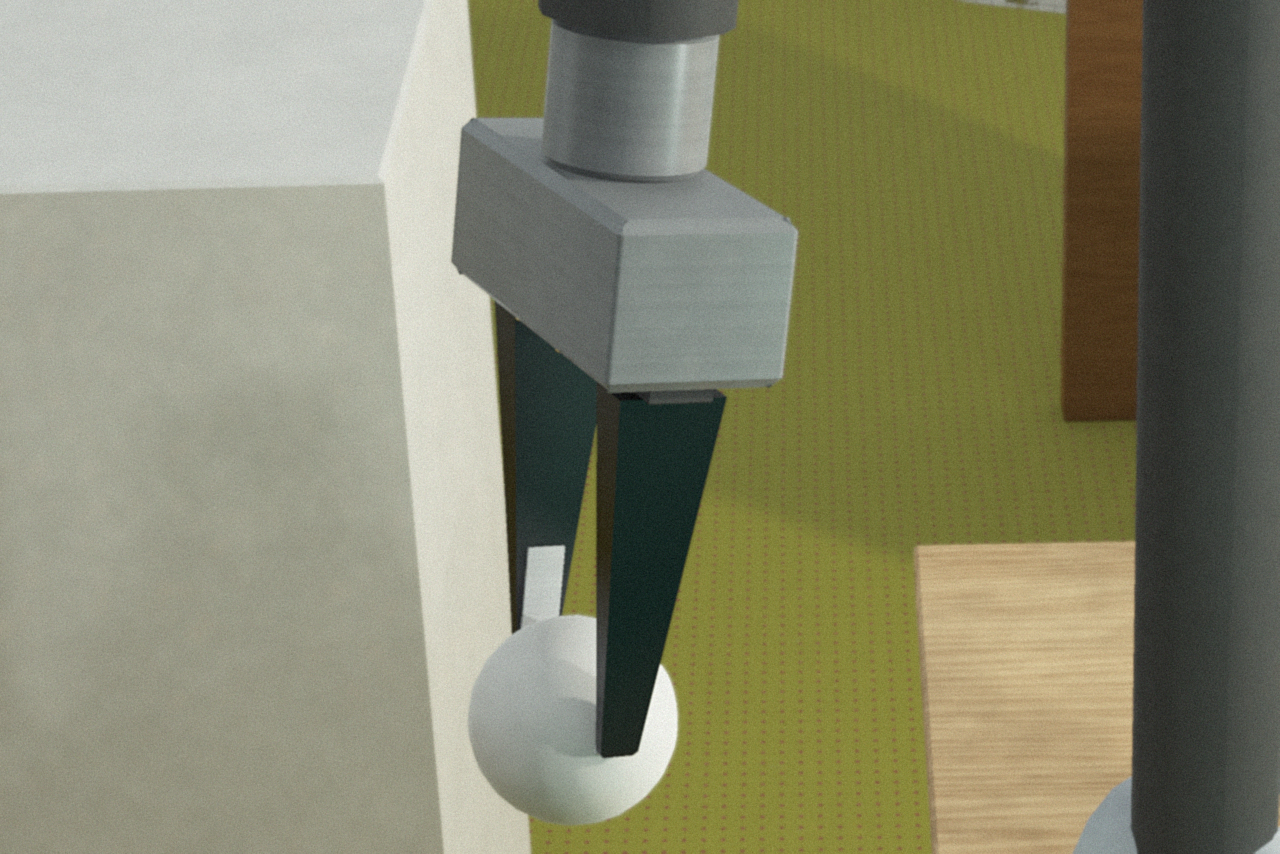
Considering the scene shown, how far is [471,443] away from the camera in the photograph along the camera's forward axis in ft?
8.058

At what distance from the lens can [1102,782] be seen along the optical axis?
163.8 centimetres

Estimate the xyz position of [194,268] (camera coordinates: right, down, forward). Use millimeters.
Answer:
(-271, -96, 2034)

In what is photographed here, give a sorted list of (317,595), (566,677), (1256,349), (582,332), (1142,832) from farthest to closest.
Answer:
(317,595), (1142,832), (1256,349), (566,677), (582,332)

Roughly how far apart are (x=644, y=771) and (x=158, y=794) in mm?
1220

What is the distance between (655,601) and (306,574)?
3.745 feet

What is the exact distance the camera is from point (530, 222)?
3.303 ft

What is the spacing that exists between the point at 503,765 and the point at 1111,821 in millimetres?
414

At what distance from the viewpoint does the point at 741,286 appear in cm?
96.5

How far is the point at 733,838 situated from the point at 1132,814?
156.0 centimetres

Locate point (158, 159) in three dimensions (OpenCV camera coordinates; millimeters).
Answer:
(-294, -163, 2041)

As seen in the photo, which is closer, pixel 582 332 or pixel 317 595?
pixel 582 332

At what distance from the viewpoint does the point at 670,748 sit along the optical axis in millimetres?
1058

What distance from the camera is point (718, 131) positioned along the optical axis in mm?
4300

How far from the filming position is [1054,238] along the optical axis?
3.966 meters

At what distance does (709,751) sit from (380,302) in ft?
3.546

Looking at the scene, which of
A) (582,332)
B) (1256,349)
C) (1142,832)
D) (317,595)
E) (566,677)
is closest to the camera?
(582,332)

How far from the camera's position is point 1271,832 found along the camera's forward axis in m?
1.350

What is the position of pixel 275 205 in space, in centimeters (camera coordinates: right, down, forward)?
(-21.9, -13.3, 201.2)

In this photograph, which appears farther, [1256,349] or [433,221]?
[433,221]

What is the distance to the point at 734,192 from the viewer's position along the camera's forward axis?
99.2 cm

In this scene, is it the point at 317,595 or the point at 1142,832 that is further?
the point at 317,595

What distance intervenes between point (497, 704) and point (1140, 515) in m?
0.348
